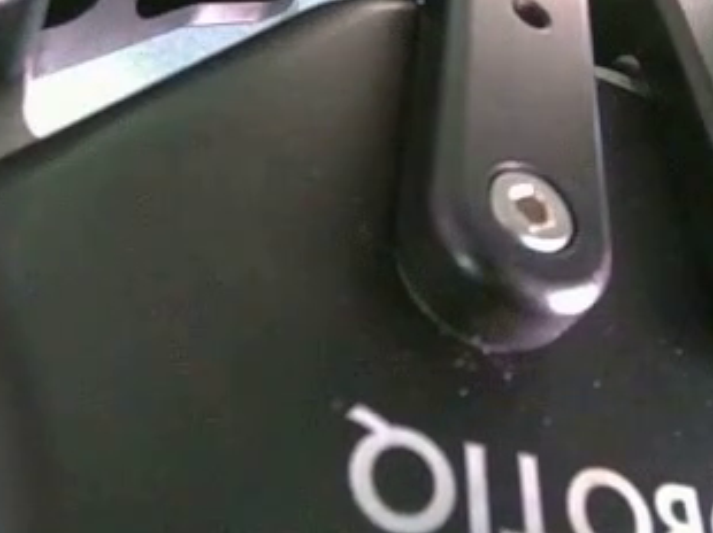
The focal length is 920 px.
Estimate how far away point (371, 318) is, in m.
0.070
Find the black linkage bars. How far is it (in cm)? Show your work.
Pixel: (507, 24)
Edges: (412, 68), (592, 68)
Size in pixels = 592 - 412 = 180 px
Physical size: about 1.8 cm
Distance = focal length * physical size / size in pixels = 920 * 1.8 / 180 = 9.2 cm
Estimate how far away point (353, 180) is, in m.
0.079
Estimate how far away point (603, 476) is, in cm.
7.0
